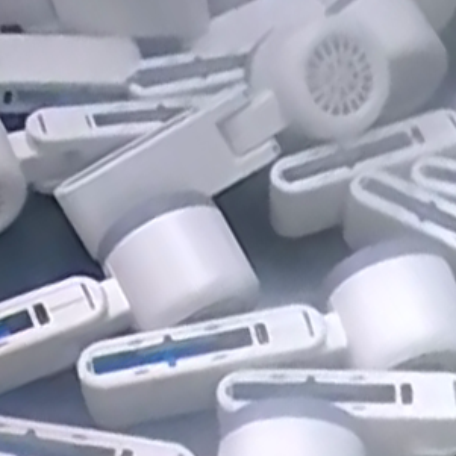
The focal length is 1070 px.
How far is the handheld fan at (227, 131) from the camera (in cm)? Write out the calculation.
Edges: (60, 206), (384, 50)
Physical span ≈ 17.1 cm
Span in pixels = √((384 - 60)² + (206 - 50)²) = 360 px
Depth = focal length × physical span / span in pixels = 1070 × 17.1 / 360 = 50.8 cm
